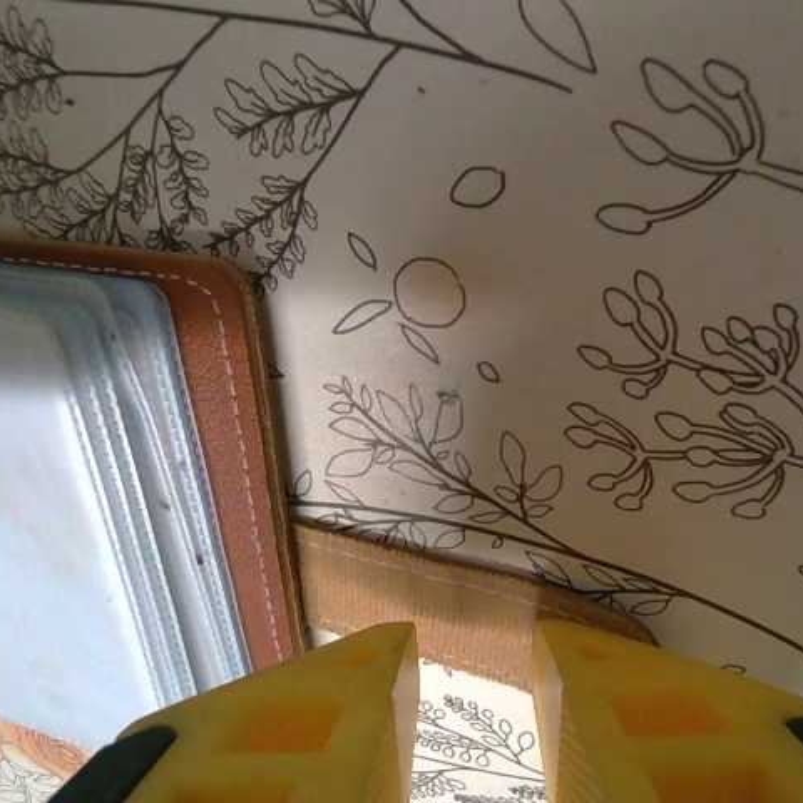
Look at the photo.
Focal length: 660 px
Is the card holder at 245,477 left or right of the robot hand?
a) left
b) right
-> a
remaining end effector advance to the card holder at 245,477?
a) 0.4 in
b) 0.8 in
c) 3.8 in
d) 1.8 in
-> a
